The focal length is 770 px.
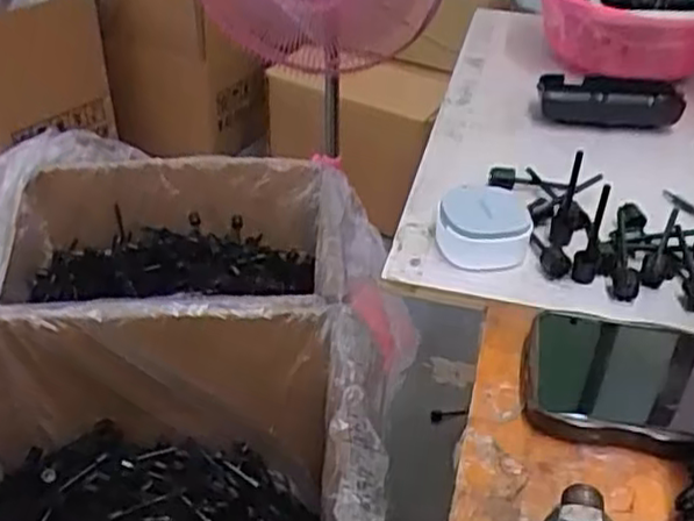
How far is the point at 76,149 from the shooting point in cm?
111.8

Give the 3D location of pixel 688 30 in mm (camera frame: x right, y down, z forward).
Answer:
(269, -181, 611)

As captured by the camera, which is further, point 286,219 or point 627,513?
point 286,219

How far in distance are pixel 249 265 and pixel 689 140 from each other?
0.62 metres

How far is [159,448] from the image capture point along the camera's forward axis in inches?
35.65

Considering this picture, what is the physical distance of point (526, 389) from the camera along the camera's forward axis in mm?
376

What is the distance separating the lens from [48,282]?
108.6cm

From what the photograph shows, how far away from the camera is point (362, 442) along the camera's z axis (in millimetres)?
690

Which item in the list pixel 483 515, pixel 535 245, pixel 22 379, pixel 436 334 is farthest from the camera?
pixel 436 334

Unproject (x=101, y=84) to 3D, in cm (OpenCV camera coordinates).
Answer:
(-58.7, -42.1, 185.2)

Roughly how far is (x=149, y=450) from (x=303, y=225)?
39.4 cm

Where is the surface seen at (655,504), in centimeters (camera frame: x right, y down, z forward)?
(13.3, 10.5, 33.4)

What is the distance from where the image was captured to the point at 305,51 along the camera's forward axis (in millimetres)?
1096

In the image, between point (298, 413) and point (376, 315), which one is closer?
point (298, 413)

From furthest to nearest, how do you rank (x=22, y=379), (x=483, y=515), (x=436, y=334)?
(x=436, y=334) > (x=22, y=379) > (x=483, y=515)

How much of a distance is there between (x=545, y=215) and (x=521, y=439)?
0.18 meters

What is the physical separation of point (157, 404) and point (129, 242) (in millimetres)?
321

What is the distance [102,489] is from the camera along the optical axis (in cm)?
86.3

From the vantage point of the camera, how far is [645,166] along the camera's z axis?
22.93 inches

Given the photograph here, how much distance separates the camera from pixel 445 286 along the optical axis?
1.485ft

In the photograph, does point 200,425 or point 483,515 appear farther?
point 200,425

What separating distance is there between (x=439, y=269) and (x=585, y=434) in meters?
0.14

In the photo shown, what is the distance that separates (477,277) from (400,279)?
0.148 ft
